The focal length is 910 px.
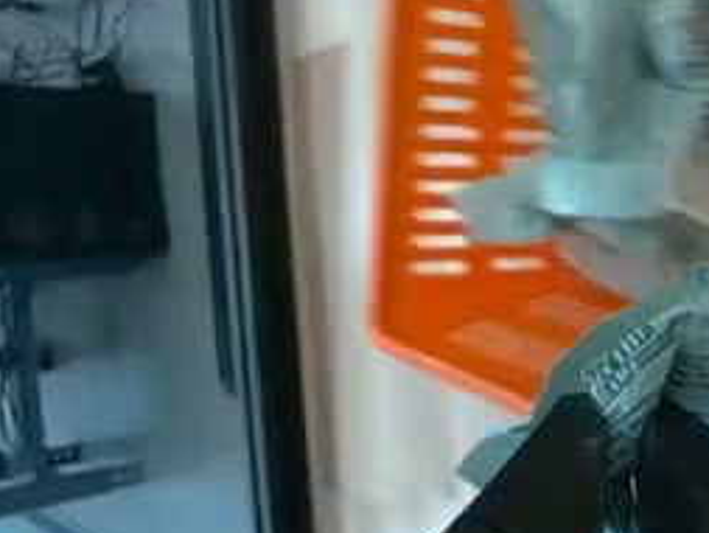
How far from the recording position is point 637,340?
103 mm

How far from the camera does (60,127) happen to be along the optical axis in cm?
250.8

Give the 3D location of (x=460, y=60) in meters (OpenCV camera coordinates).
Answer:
(0.027, -0.052, 0.228)

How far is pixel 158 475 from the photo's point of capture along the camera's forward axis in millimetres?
2862

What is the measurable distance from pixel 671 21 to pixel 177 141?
2442 mm

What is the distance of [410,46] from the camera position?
0.728 ft

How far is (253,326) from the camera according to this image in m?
0.38

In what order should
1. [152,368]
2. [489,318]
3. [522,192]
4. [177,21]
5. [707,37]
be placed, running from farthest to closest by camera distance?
[152,368] → [177,21] → [489,318] → [522,192] → [707,37]

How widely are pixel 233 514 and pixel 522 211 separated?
2.38 metres

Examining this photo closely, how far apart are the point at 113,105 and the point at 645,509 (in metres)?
2.62

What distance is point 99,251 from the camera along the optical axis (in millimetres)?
2548

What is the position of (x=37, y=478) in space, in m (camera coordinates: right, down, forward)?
(-0.945, 0.651, 3.012)

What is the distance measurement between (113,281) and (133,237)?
48.8 centimetres

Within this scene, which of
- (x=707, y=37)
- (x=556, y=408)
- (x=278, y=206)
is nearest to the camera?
(x=556, y=408)

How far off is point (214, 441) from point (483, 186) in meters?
2.40

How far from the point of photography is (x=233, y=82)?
376 mm

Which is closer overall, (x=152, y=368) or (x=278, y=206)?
(x=278, y=206)

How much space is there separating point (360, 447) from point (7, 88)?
2316 millimetres

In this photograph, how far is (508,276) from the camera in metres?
0.24

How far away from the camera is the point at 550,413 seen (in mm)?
97

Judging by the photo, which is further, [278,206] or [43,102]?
[43,102]

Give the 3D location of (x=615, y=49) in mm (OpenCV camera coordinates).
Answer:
(56, -47, 189)

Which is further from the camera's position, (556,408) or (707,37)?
(707,37)
